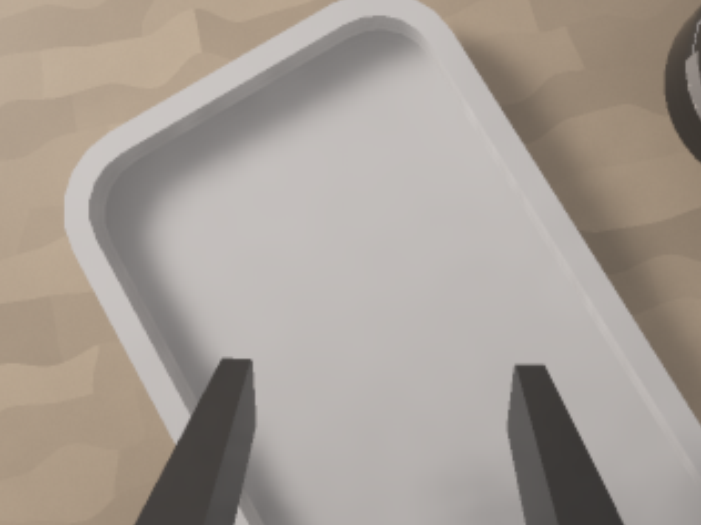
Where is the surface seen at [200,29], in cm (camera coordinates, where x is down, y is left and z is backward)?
(-5.9, 3.8, -18.8)

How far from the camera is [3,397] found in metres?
0.187

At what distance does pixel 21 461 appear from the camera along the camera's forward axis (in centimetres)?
18.6

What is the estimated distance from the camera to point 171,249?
0.598 feet

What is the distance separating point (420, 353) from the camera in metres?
0.176

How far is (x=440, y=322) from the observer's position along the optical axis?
6.93 inches

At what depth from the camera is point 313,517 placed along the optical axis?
176mm

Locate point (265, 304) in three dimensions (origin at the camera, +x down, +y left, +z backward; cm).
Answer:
(1.0, 2.0, -18.0)

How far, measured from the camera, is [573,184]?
17.8cm

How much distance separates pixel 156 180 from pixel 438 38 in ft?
0.250

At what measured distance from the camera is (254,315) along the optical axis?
18.0cm

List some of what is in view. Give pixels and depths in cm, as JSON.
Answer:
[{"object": "tray", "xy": [395, 368], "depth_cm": 17.6}]
